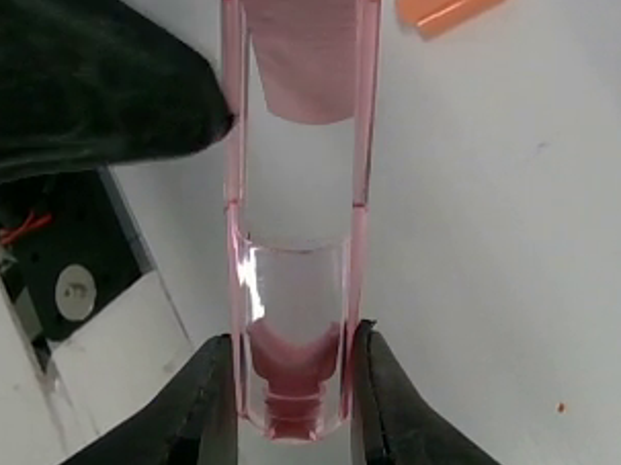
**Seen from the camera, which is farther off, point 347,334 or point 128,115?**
Point 347,334.

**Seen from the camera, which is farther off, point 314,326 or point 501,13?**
Point 501,13.

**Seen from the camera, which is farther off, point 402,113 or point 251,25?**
Point 402,113.

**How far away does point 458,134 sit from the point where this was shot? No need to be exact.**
33 centimeters.

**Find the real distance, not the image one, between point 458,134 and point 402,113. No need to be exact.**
3 centimeters.

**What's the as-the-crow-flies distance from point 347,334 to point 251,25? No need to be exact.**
5 centimeters.

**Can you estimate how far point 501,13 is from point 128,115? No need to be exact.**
25 centimeters.

